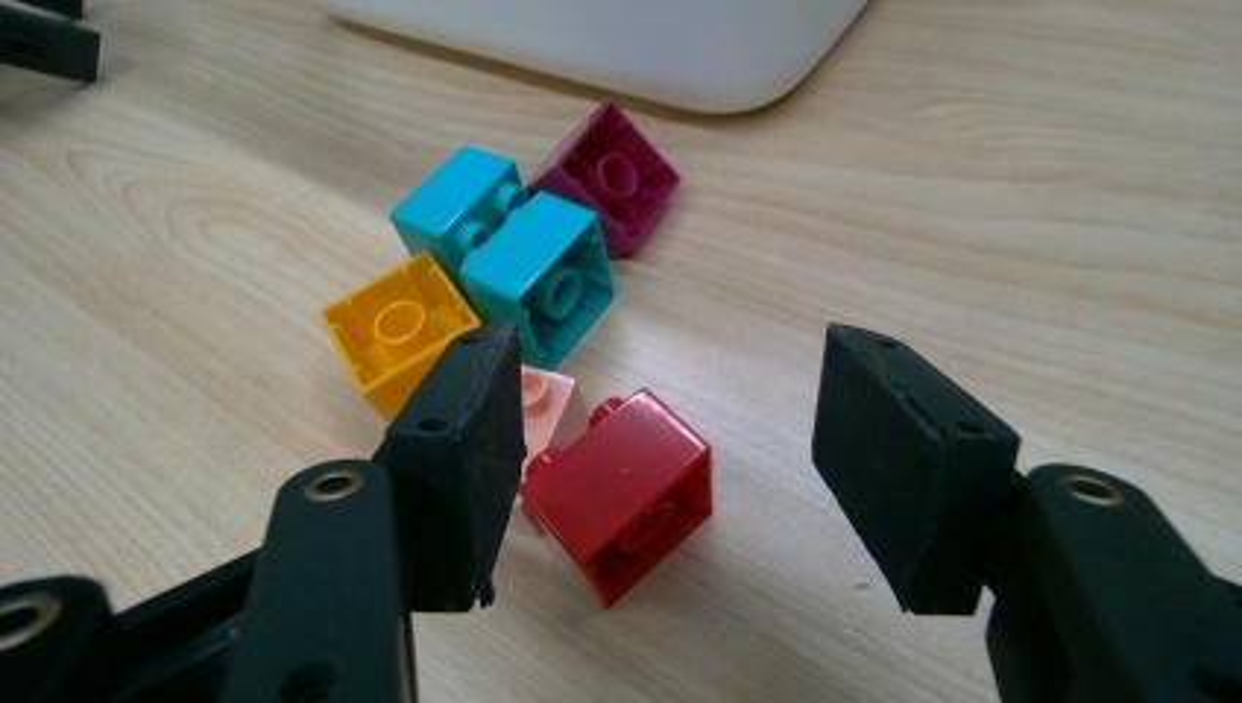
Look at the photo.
Is the red brick at (625, 487) more than 6 cm in width?
No.
Imagine sliding the pink brick at (549, 411) to where the red brick at (625, 487) is: how far left/right, up/down and forward/back does it go, by the camera's axes? Measure in centimetres.
right by 1.6; down by 1.2; back by 2.3
